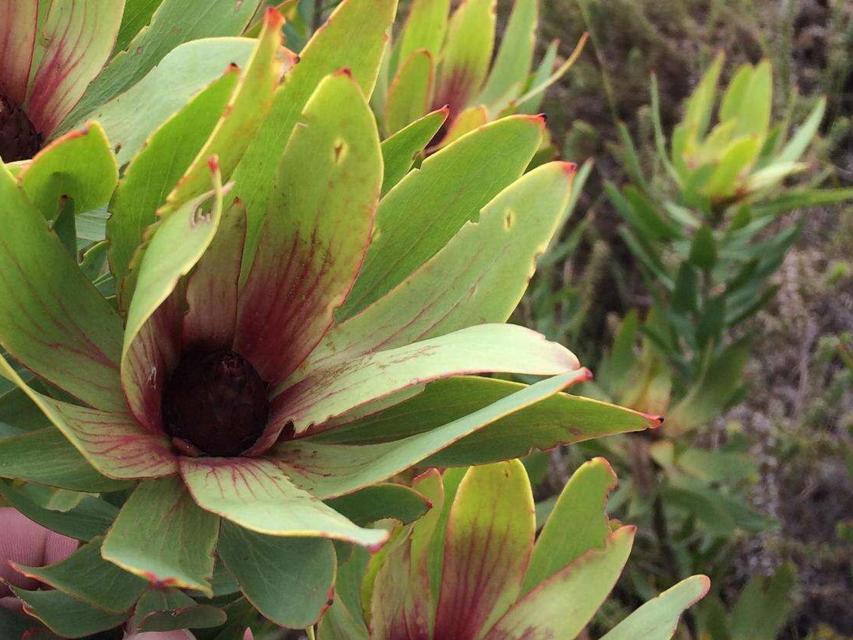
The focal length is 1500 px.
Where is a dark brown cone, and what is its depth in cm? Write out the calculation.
Location: (216, 404)
Opposite edges: (184, 356), (247, 451)
Size in pixels = √((247 - 184)² + (451 - 356)²) = 114 px
Physical size ≈ 2.2 cm
Distance = focal length × physical size / size in pixels = 1500 × 2.2 / 114 = 28.9 cm
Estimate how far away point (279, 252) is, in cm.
27.9
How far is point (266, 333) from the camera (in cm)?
29.0
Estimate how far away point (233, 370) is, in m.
0.288
